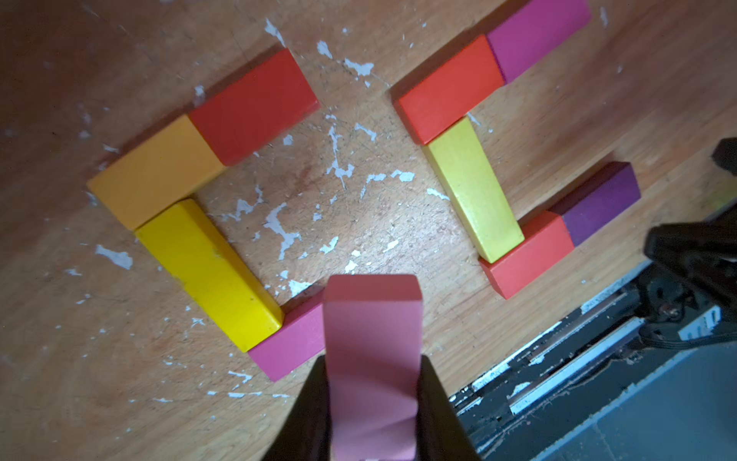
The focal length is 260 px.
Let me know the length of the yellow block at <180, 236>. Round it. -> About 9 centimeters.
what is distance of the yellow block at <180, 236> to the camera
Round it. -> About 14 centimeters.
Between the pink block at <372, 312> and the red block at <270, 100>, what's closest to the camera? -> The pink block.
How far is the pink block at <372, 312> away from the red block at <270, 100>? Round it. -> About 12 centimeters.
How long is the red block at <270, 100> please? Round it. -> About 6 centimeters.
